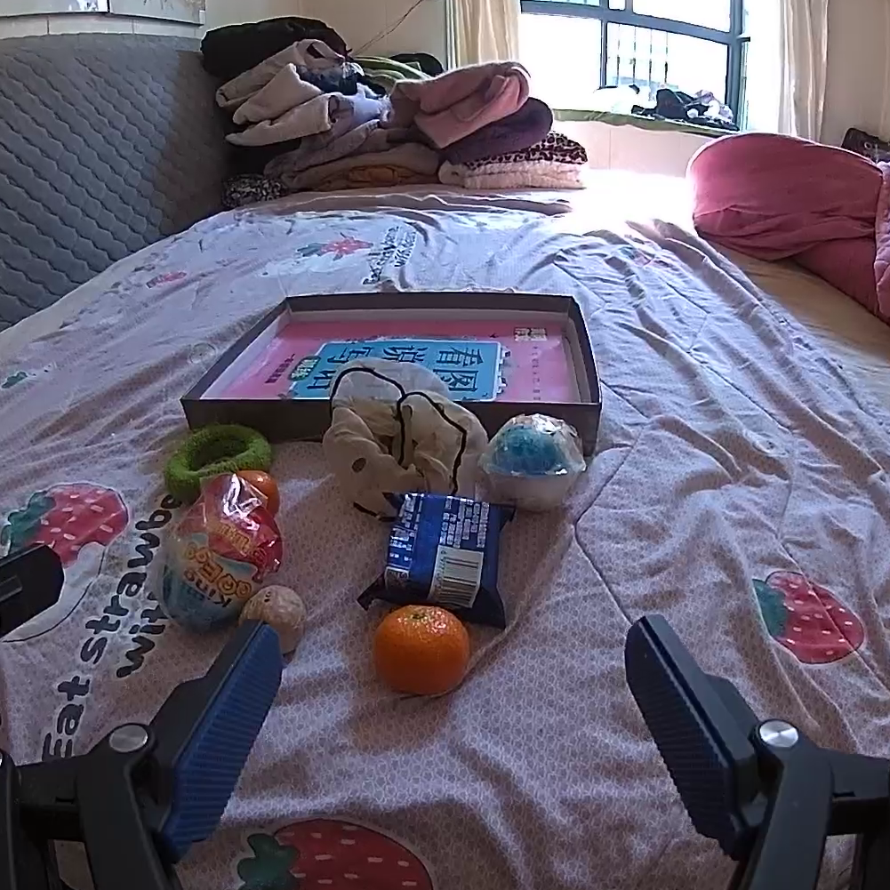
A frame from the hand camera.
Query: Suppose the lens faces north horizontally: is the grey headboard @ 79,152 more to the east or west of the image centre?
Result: West.
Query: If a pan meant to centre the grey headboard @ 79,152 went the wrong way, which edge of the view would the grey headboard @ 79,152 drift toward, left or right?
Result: Left.
